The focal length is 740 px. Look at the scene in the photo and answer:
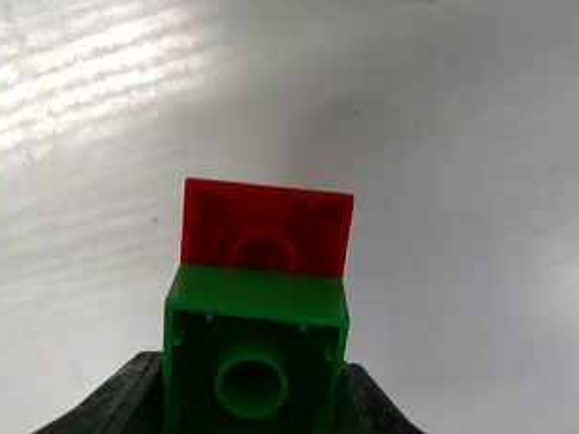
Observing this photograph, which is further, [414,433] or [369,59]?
[369,59]

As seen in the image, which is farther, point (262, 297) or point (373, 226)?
point (373, 226)

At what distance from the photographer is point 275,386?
0.138m

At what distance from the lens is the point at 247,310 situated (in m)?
0.124

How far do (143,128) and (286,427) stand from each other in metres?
0.100

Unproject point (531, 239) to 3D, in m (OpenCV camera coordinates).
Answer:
(0.071, 0.007, 0.219)

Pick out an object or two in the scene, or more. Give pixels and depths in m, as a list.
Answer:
- red brick [269, 224]: 0.138 m
- green brick [250, 376]: 0.141 m

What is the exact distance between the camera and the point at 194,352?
138mm

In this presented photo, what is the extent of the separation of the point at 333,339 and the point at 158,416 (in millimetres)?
35

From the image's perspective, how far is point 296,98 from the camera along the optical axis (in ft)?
0.677

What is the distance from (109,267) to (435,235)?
0.314ft

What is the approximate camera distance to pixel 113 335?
0.220 metres

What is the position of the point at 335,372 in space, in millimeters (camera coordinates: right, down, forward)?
(8, 28, 130)

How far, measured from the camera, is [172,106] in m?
0.205

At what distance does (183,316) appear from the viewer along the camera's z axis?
133 millimetres

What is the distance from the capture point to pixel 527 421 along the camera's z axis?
23.4cm

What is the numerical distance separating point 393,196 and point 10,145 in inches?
4.27

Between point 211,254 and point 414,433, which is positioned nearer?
point 414,433
